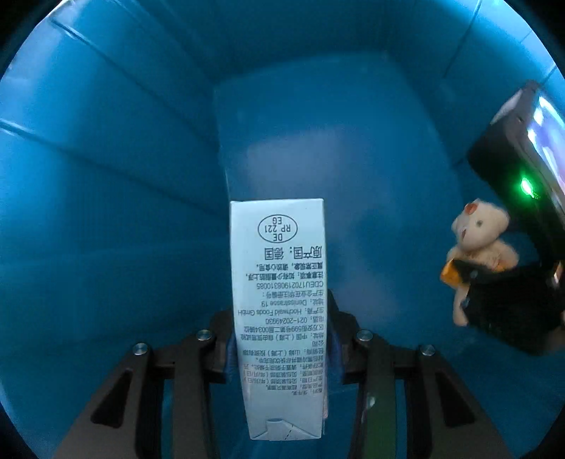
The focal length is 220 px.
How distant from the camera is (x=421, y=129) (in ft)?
0.79

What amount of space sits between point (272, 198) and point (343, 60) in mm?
276

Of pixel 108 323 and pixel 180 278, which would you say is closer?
pixel 108 323

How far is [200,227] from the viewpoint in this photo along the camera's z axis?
209 mm

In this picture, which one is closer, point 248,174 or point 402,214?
point 402,214

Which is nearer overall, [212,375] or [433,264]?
[212,375]

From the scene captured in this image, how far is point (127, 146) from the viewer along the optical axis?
0.410 feet

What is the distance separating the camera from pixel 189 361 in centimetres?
6.2

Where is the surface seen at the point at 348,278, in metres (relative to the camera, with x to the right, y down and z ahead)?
(0.081, 0.048, 0.253)

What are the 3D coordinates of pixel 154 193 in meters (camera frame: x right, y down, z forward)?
(-0.104, -0.037, 0.154)

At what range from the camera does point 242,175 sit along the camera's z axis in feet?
0.93

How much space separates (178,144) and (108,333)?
0.609 feet

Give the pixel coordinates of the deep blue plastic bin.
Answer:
(105,176)

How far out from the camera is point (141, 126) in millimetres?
140

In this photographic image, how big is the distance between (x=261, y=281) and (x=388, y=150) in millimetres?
261

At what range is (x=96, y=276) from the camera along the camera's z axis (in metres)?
0.09

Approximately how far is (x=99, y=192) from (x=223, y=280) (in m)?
0.16

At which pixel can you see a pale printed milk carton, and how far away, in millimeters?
(278,300), 85 millimeters

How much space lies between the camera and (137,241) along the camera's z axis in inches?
5.06
